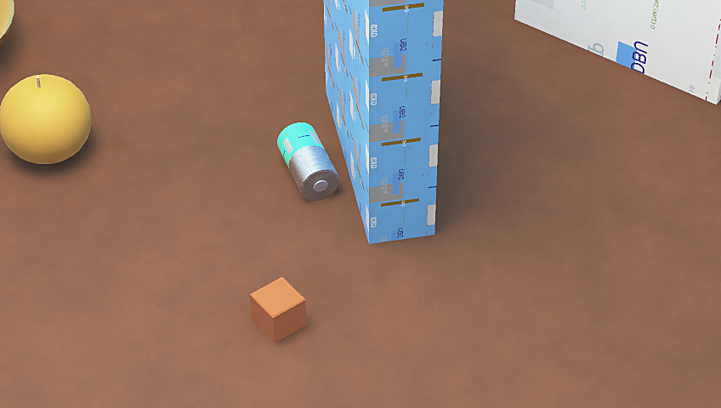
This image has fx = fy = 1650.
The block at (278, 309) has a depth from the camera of 121 cm.
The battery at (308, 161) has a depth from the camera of 132 cm.
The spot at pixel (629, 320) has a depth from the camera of 124 cm.
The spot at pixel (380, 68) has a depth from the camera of 118 cm.
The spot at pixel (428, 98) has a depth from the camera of 120 cm.
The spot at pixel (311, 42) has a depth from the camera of 148 cm.
